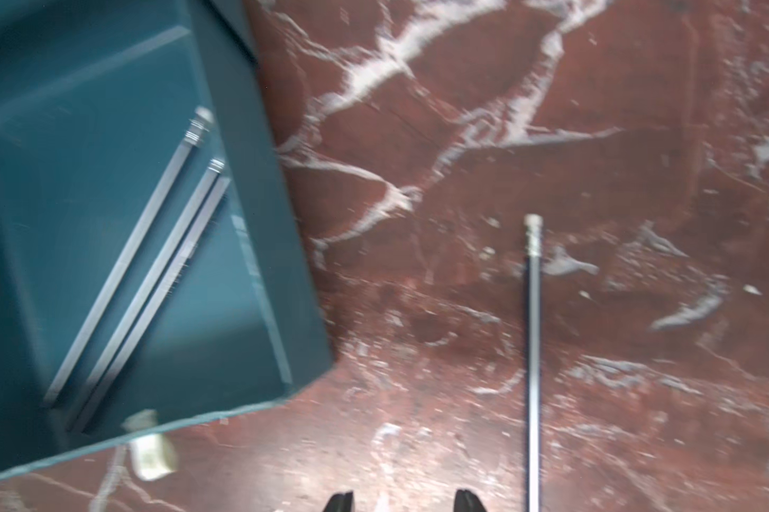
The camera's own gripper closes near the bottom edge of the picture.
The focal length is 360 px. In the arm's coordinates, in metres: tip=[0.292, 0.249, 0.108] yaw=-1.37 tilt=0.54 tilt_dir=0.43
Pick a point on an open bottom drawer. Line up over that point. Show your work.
Open bottom drawer: at (287, 271)
Going straight down, the gripper lands at: (427, 421)
Gap right in the picture: about -0.061 m
Gap up in the picture: about 0.070 m
Picture right, in the arm's axes = (cos(yaw), sin(yaw)) = (cos(-1.37), sin(-1.37)) = (0.199, -0.980)
Picture up, in the arm's axes = (-sin(yaw), cos(yaw)) = (0.980, 0.199)
Move = gap right * picture right + gap up * picture up = -0.061 * (0.199, -0.980) + 0.070 * (0.980, 0.199) = (0.056, 0.074) m
New position = tip + move = (0.292, 0.249) + (0.056, 0.074) = (0.348, 0.323) m
Length of the move = sqrt(0.056^2 + 0.074^2) = 0.093 m
Lined up already (within 0.02 m)? 0.093 >= 0.02, so no
